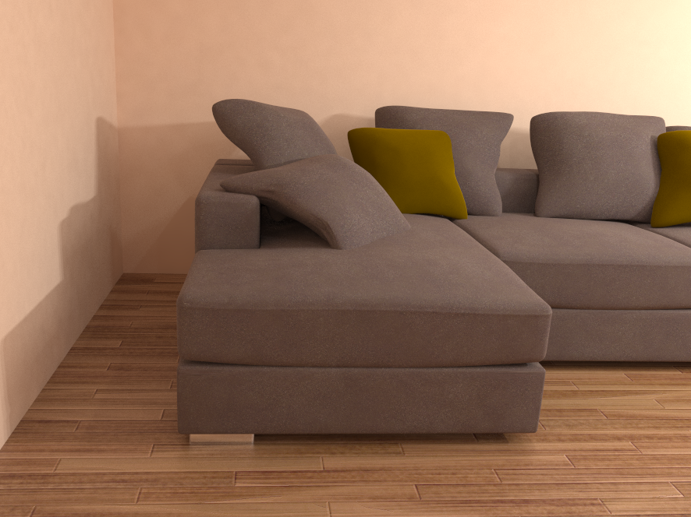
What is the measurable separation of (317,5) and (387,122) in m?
0.79

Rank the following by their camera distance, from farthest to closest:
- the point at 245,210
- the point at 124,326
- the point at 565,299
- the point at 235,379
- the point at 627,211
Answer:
the point at 627,211 → the point at 124,326 → the point at 565,299 → the point at 245,210 → the point at 235,379

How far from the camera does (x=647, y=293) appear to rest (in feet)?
10.1

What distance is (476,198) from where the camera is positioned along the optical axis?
373cm

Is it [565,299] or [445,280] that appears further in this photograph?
[565,299]

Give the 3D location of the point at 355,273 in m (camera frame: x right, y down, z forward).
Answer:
(0.03, 0.05, 2.44)

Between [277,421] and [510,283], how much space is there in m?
0.97

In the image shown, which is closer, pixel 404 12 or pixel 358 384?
pixel 358 384

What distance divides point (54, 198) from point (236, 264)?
0.89m

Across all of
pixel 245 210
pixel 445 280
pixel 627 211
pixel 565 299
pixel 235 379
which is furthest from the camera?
pixel 627 211

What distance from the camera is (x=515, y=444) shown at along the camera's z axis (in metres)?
2.49

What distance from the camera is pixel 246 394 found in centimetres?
230

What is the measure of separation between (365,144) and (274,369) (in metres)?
1.66

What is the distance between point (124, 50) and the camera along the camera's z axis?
3932mm

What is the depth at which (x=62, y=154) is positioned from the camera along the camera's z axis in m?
2.93

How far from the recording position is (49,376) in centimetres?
279

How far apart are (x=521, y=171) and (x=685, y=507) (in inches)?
87.5

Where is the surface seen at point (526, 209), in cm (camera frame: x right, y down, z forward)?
(103, -28, 396)

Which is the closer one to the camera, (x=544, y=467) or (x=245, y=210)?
(x=544, y=467)

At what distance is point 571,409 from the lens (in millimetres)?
2781

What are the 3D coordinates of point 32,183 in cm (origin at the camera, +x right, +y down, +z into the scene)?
(-116, -28, 255)

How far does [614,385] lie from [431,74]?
2.10 meters

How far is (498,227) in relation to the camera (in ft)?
11.1
